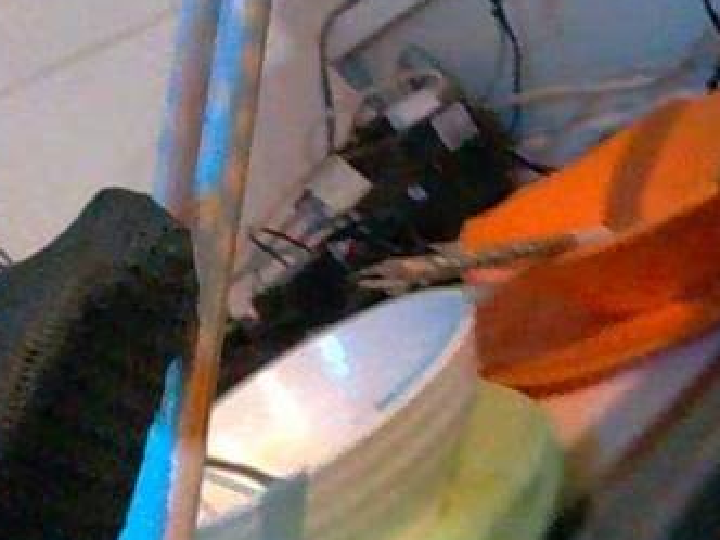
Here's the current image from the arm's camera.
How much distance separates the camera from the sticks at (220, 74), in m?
0.122

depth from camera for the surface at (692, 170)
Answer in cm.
46.2

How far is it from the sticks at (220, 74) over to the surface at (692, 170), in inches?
15.6

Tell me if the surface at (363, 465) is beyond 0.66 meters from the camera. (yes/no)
no

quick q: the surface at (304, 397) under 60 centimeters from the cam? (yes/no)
yes

